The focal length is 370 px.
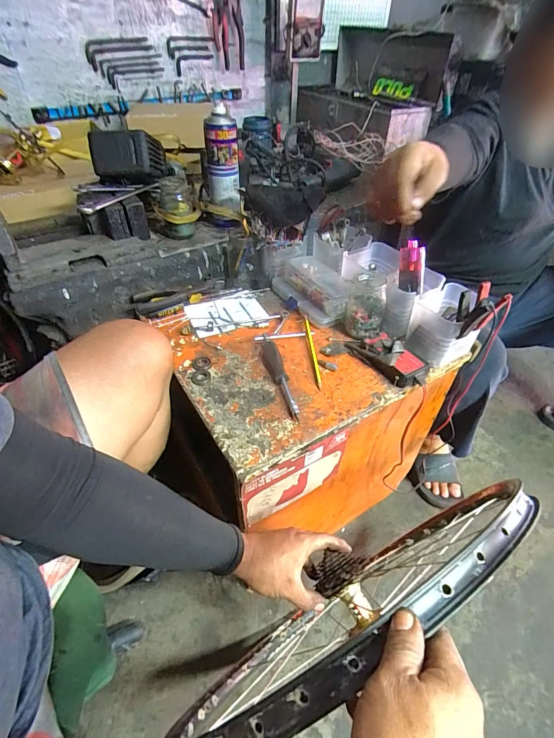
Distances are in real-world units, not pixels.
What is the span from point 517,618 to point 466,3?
5.174 ft

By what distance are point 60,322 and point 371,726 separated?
0.699m

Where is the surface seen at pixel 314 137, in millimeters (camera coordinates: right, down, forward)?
(102, -641, 1026)

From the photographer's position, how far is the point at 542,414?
1.155 meters

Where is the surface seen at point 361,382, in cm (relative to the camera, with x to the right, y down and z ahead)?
(13.5, 2.2, 58.9)

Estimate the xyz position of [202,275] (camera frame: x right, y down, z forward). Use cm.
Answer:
(-15.6, -19.6, 77.5)

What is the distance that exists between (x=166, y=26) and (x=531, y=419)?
1585 mm

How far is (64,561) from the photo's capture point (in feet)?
1.481

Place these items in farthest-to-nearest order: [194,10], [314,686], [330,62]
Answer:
[330,62] > [194,10] > [314,686]

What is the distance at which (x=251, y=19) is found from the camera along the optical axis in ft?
3.719

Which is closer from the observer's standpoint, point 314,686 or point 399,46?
point 314,686

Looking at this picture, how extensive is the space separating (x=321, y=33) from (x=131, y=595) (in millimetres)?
1624

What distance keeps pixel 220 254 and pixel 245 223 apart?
9.1 cm

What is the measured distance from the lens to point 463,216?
830 millimetres

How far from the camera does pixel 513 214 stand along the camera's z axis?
78.1cm

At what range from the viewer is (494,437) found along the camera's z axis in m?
1.093

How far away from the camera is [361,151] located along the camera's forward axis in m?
1.045

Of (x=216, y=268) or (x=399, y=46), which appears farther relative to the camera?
(x=399, y=46)

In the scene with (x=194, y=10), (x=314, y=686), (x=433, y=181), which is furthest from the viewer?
(x=194, y=10)

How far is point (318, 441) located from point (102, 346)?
0.315 meters

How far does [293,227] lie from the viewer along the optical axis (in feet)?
2.443

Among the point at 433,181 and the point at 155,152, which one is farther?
the point at 155,152

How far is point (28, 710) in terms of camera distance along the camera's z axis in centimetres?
35.5
